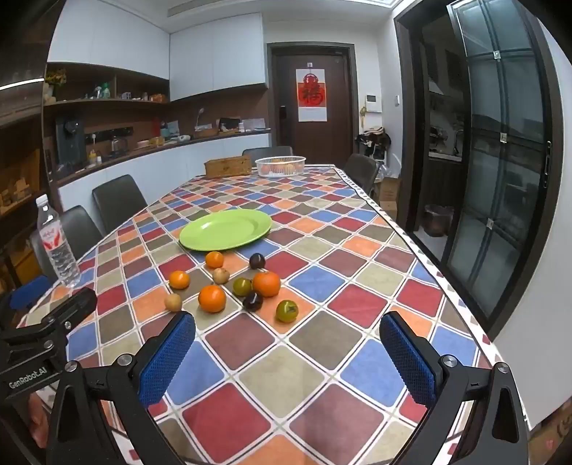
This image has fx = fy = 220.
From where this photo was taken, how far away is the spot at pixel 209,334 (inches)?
10.0 in
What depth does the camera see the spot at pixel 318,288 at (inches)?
13.0 in
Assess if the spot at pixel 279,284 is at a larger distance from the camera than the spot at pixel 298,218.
no
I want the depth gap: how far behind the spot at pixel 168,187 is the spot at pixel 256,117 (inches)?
17.7 in
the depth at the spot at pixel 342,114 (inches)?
92.4 in
